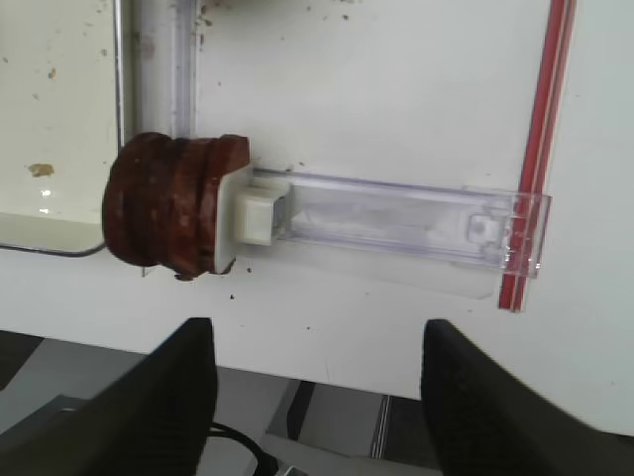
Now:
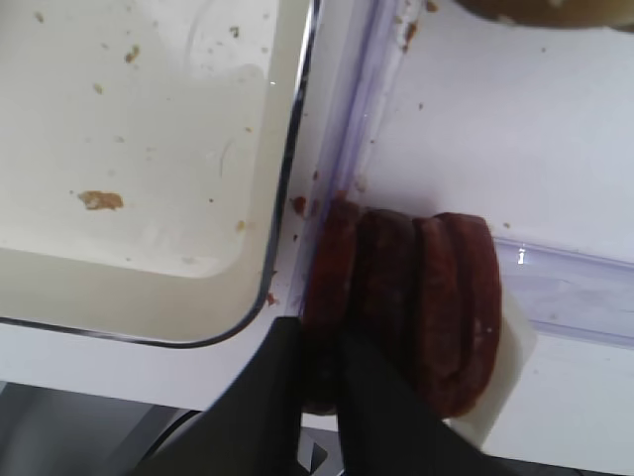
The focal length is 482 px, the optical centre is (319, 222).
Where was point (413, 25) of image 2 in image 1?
[202, 35]
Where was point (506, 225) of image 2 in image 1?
[301, 164]
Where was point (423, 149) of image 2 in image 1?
[229, 113]
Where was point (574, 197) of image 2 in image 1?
[337, 137]
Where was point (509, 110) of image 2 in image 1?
[274, 80]
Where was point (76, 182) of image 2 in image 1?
[26, 158]
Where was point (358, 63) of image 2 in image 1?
[177, 62]
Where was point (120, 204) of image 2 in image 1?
[52, 171]
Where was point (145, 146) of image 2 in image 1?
[63, 129]
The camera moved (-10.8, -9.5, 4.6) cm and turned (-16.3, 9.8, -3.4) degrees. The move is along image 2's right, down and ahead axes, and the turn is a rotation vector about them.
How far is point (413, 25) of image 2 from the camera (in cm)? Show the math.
Same point in image 1: (202, 35)
Lens distortion: small
Without the rotation = (202, 35) rotated by (16.3, -9.8, 3.4) degrees = (97, -180)
Shift in x = 97 - 413 = -316 px
Pixels from centre = 97 - 319 = -222 px
Depth = (focal length * move right - pixels from centre * move ahead) / shift = (482 * (-10.8) - (-222) * 4.6) / (-316) = (-5205.6 - (-1021.2)) / (-316) = -4184.4 / (-316) = 13.2 cm
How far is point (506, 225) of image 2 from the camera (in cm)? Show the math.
Same point in image 1: (301, 164)
Lens distortion: small
Without the rotation = (301, 164) rotated by (16.3, -9.8, 3.4) degrees = (220, 9)
Shift in x = 220 - 506 = -286 px
Pixels from centre = 220 - 319 = -99 px
Depth = (focal length * move right - pixels from centre * move ahead) / shift = (482 * (-10.8) - (-99) * 4.6) / (-286) = (-5205.6 - (-455.4)) / (-286) = -4750.2 / (-286) = 16.6 cm
